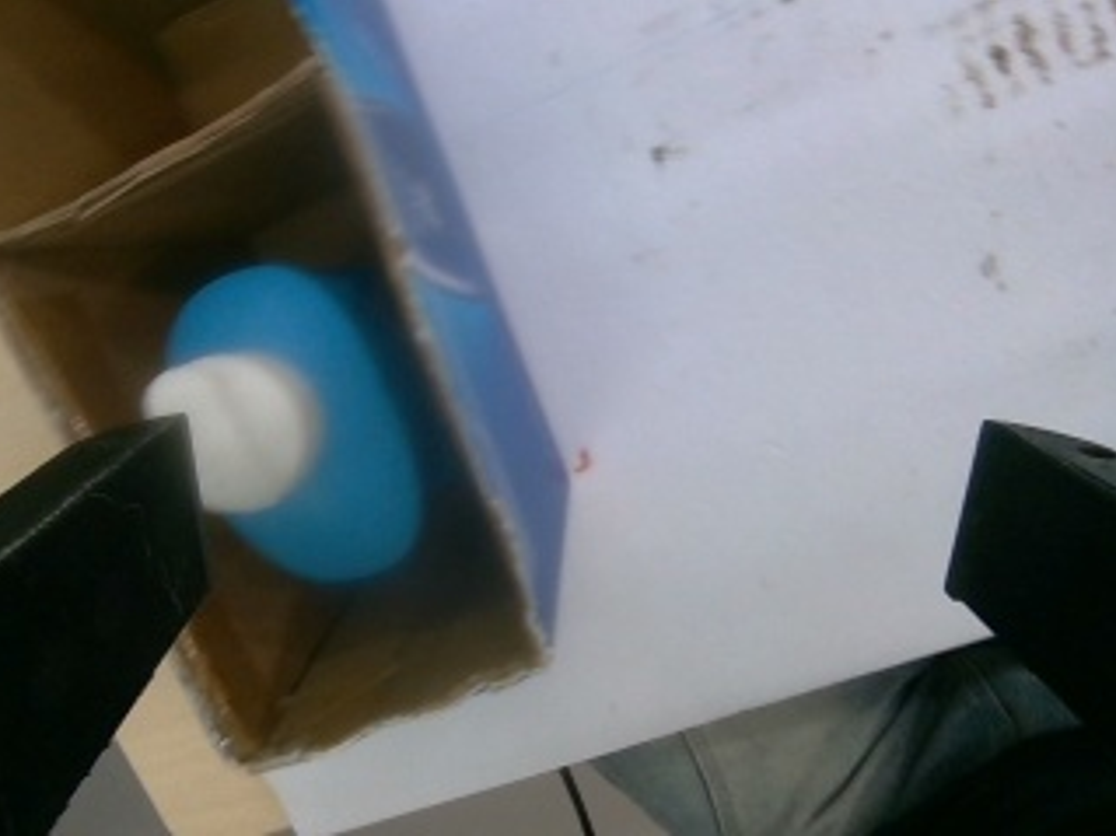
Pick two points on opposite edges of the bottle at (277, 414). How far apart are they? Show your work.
Physical span ~ 8.0 cm
Endpoints: (227, 278), (339, 583)
Span in the image = sqrt((339 - 227)**2 + (583 - 278)**2) = 325 px
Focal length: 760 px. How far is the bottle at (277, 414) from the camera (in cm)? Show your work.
Depth = focal length * physical span / span in the image = 760 * 8.0 / 325 = 18.7 cm
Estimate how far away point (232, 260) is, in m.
0.311
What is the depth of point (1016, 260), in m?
0.311
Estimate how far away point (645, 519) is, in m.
0.349
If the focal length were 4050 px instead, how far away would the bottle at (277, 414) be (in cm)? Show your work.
Depth = focal length * physical span / span in the image = 4050 * 8.0 / 325 = 99.7 cm
